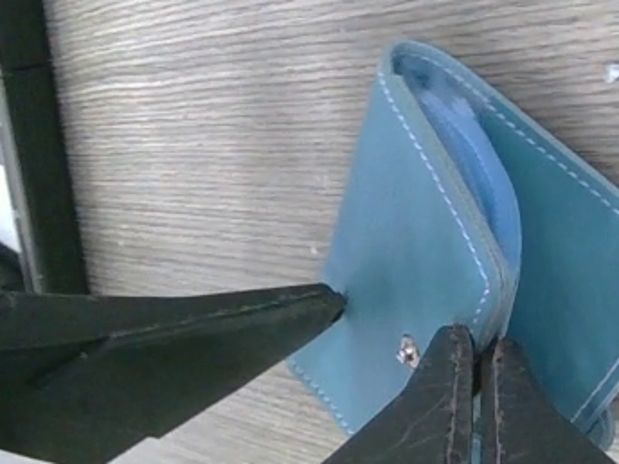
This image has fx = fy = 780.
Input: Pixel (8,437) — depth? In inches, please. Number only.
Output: 7.2
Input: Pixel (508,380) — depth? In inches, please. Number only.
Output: 4.4
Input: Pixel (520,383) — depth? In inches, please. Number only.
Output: 4.3
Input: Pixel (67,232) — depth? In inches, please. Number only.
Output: 12.9
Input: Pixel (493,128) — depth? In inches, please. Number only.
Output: 6.3
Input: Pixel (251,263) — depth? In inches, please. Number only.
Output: 10.1
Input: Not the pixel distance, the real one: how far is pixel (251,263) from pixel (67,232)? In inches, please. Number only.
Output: 4.0
